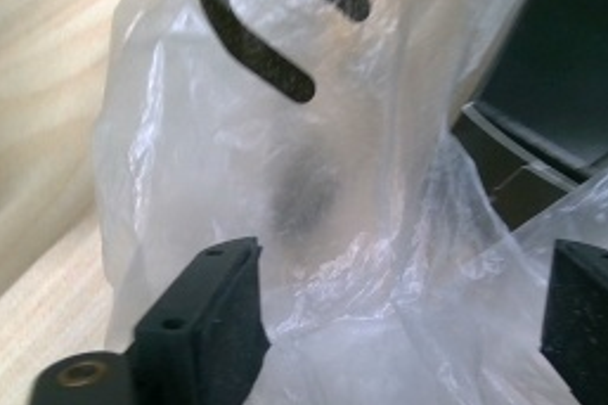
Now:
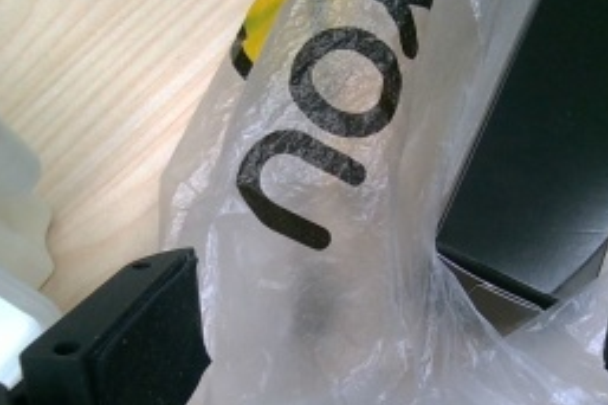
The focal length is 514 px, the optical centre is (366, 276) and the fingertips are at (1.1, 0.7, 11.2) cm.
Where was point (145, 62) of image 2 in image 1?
out of view
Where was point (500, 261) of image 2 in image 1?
[545, 130]
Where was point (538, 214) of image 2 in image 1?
[595, 77]
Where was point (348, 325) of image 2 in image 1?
[326, 208]
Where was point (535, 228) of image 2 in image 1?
[592, 94]
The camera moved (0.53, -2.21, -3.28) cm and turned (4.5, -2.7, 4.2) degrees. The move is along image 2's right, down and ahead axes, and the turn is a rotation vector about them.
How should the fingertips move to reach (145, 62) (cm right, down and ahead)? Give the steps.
Same point in image 1: out of view, so can't triangulate
Depth by eye: about 21.5 cm
Right of the camera = (x - centre x) * depth / focal length = (145 - 366) * 21.5 / 514 = -9.2 cm
Down from the camera = (y - centre y) * depth / focal length = (62 - 276) * 21.5 / 514 = -9.0 cm
Offset = (right, down, depth) - fingertips = (-9.2, -9.0, 21.5) - (1.1, 0.7, 11.2) = (-10.3, -9.7, 10.3) cm
Between the fingers? no
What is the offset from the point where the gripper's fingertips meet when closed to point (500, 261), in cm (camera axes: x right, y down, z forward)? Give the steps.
Same point in image 1: (545, 130)
Lens distortion: small
Corrected for the turn = (545, 130) rotated by (-4.5, 2.7, -4.2) degrees = (559, 157)
Disparity in y = 157 - 261 = -104 px
Pixels from centre = 157 - 276 = -119 px
Depth = (focal length * move down - pixels from centre * move ahead) / disparity = (514 * (-2.21) - (-119) * (-3.28)) / (-104) = (-1135.94 - 390.32) / (-104) = -1526.26 / (-104) = 14.7 cm
Right of the camera = (x - centre x) * depth / focal length = (500 - 366) * 14.7 / 514 = 3.8 cm
Down from the camera = (y - centre y) * depth / focal length = (261 - 276) * 14.7 / 514 = -0.4 cm
Offset = (right, down, depth) - fingertips = (3.8, -0.4, 14.7) - (1.1, 0.7, 11.2) = (2.7, -1.1, 3.5) cm
Between the fingers? no
